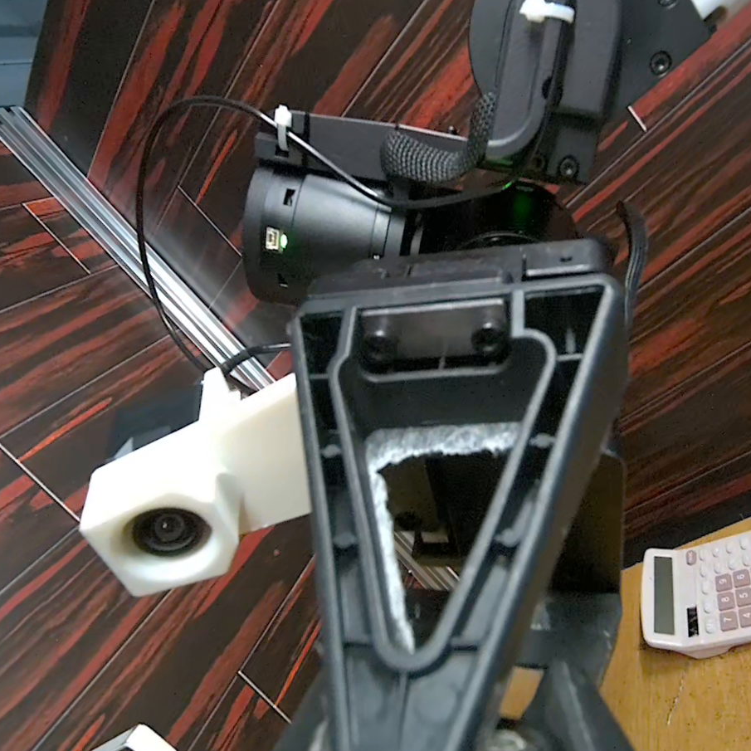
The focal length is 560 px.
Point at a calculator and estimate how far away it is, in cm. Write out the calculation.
Position in the image: (722, 590)
Endpoints: (711, 542), (732, 646)
Apparent size = √((732 - 711)² + (646 - 542)²) = 106 px
Real size ≈ 10.0 cm
Depth = focal length × real size / apparent size = 560 × 10.0 / 106 = 52.8 cm
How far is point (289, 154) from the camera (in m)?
0.201
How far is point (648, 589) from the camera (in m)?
0.571
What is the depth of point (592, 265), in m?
0.105
